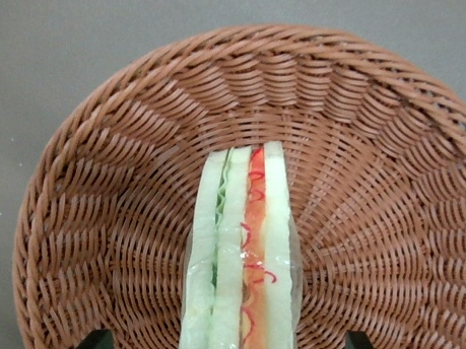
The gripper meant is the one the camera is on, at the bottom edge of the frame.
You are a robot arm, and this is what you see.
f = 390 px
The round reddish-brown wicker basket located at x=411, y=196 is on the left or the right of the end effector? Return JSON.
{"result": "right"}
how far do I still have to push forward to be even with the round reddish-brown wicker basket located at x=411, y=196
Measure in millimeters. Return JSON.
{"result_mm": 100}
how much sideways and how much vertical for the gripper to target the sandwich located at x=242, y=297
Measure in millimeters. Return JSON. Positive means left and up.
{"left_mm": -4, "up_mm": 12}
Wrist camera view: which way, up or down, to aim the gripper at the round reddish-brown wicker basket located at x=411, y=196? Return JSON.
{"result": "up"}
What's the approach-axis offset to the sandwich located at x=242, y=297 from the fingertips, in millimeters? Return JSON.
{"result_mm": 13}
